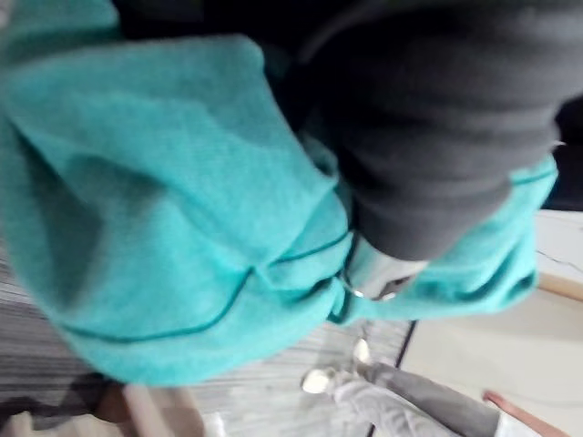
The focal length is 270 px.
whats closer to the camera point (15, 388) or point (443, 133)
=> point (443, 133)
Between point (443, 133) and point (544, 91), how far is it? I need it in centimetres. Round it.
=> approximately 2 cm
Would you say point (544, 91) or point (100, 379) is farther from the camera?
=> point (100, 379)
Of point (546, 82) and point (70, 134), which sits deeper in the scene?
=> point (70, 134)
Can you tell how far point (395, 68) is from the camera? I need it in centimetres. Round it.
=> approximately 6 cm
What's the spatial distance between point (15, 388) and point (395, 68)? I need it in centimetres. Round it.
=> approximately 101 cm
